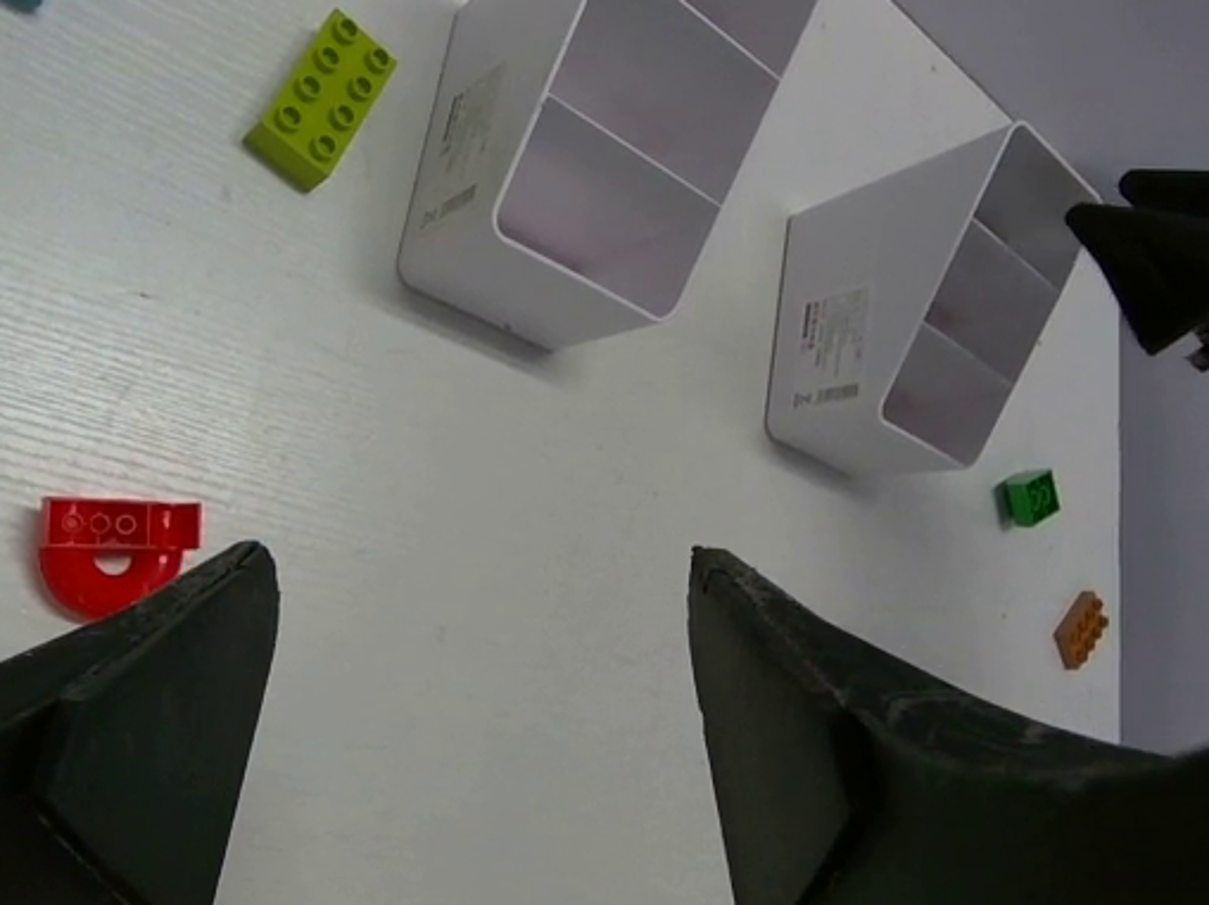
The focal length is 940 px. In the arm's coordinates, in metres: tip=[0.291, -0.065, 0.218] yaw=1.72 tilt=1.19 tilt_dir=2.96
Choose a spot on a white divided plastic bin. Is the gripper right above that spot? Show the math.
White divided plastic bin: pixel (616, 62)
Going straight down, the gripper lands at: (114, 602)
Offset right in the picture ≈ 0.153 m
Offset up in the picture ≈ 0.217 m
Picture right, in the arm's axes = (cos(yaw), sin(yaw)) = (cos(1.72), sin(1.72)) = (-0.149, 0.989)
Picture up, in the arm's axes = (-sin(yaw), cos(yaw)) = (-0.989, -0.149)
Move = offset right * picture right + offset up * picture up = 0.153 * (-0.149, 0.989) + 0.217 * (-0.989, -0.149) = (-0.237, 0.119) m
Target = tip + move = (0.291, -0.065) + (-0.237, 0.119) = (0.054, 0.054) m
Length of the move = sqrt((-0.237)^2 + 0.119^2) = 0.265 m
Lined up (within 0.02 m)? 0.265 >= 0.02, so no
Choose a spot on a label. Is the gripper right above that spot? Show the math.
Label: pixel (832, 336)
Going straight down, the gripper lands at: (114, 602)
Offset right in the picture ≈ 0.340 m
Offset up in the picture ≈ 0.147 m
Picture right, in the arm's axes = (cos(yaw), sin(yaw)) = (cos(1.72), sin(1.72)) = (-0.149, 0.989)
Picture up, in the arm's axes = (-sin(yaw), cos(yaw)) = (-0.989, -0.149)
Move = offset right * picture right + offset up * picture up = 0.340 * (-0.149, 0.989) + 0.147 * (-0.989, -0.149) = (-0.196, 0.314) m
Target = tip + move = (0.291, -0.065) + (-0.196, 0.314) = (0.095, 0.249) m
Length of the move = sqrt((-0.196)^2 + 0.314^2) = 0.370 m
Lined up (within 0.02 m)? 0.370 >= 0.02, so no
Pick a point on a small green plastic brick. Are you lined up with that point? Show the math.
Small green plastic brick: pixel (336, 84)
Going straight down, the gripper lands at: (114, 602)
Offset right in the picture ≈ 0.058 m
Offset up in the picture ≈ 0.200 m
Picture right, in the arm's axes = (cos(yaw), sin(yaw)) = (cos(1.72), sin(1.72)) = (-0.149, 0.989)
Picture up, in the arm's axes = (-sin(yaw), cos(yaw)) = (-0.989, -0.149)
Move = offset right * picture right + offset up * picture up = 0.058 * (-0.149, 0.989) + 0.200 * (-0.989, -0.149) = (-0.206, 0.028) m
Target = tip + move = (0.291, -0.065) + (-0.206, 0.028) = (0.085, -0.037) m
Length of the move = sqrt((-0.206)^2 + 0.028^2) = 0.208 m
Lined up (within 0.02 m)? 0.208 >= 0.02, so no
